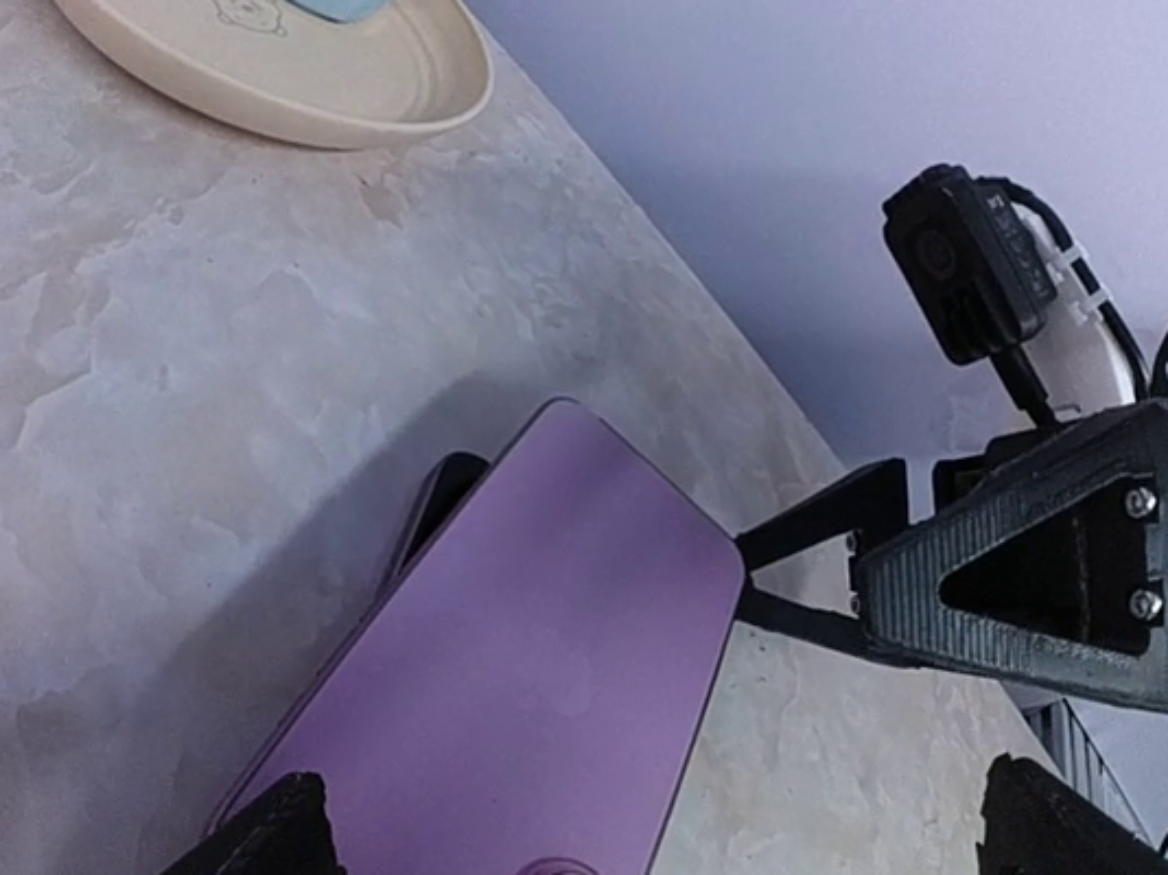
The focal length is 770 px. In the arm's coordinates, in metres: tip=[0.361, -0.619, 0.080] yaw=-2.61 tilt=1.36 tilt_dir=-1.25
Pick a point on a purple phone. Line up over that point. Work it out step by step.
Purple phone: at (497, 740)
Spot straight below the gripper: (497, 867)
Offset right in the picture ≈ -0.003 m
Offset up in the picture ≈ 0.023 m
Picture right, in the arm's axes = (cos(yaw), sin(yaw)) = (cos(-2.61), sin(-2.61)) = (-0.862, -0.507)
Picture up, in the arm's axes = (-sin(yaw), cos(yaw)) = (0.507, -0.862)
Move = offset right × picture right + offset up × picture up = -0.003 × (-0.862, -0.507) + 0.023 × (0.507, -0.862) = (0.014, -0.018) m
New position = tip + move = (0.361, -0.619) + (0.014, -0.018) = (0.375, -0.637) m
Length of the move = √(0.014² + (-0.018)²) = 0.023 m
Lined up before the move (within 0.02 m)? 0.023 ≥ 0.02, so no
